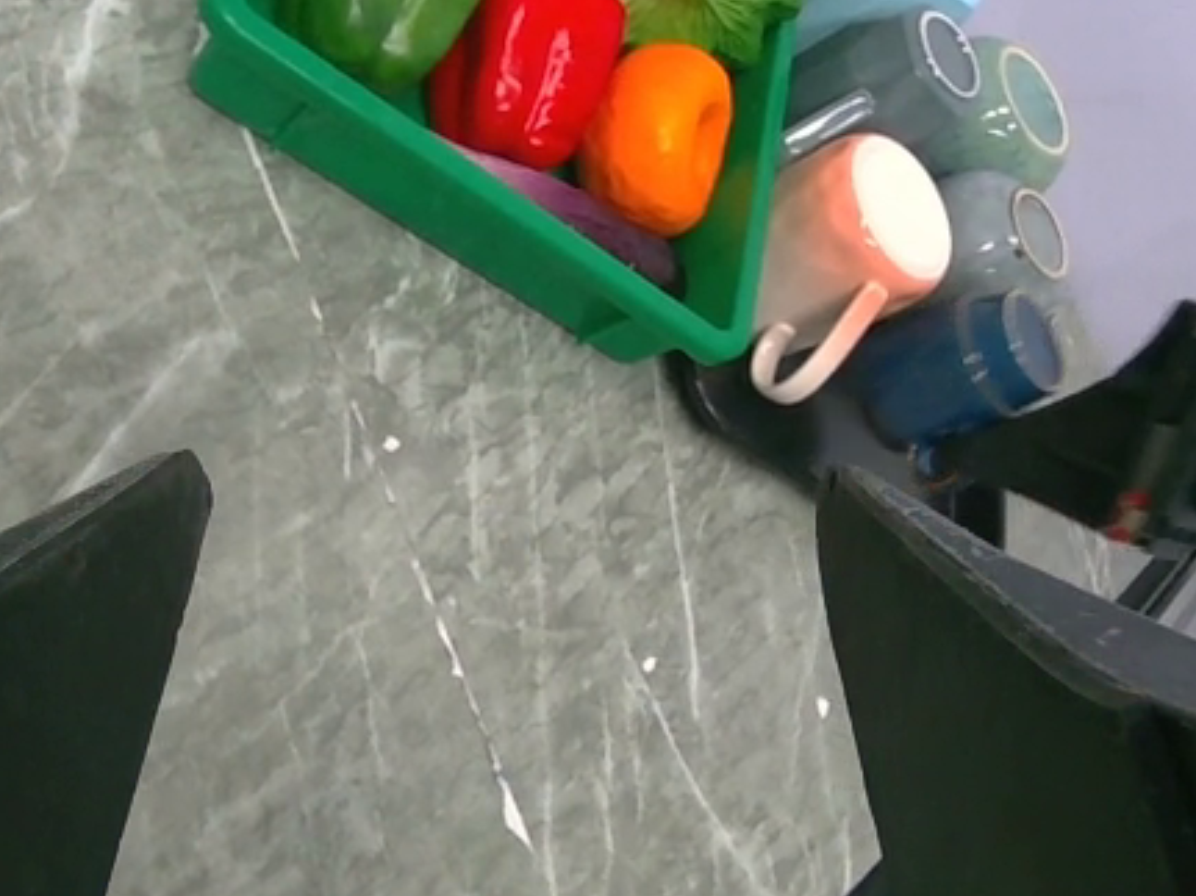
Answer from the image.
**Question:** Were the photo printed and hung upside down on a wall, which of the mug near column 858, row 223 or the blue cup near column 944, row 370 would be seen nearer the floor?
**Answer:** The mug

**Question:** Suppose the image is mirrored top-to-bottom; is the blue cup near column 944, row 370 then positioned lower in it than the mug near column 858, row 223?
**Answer:** No

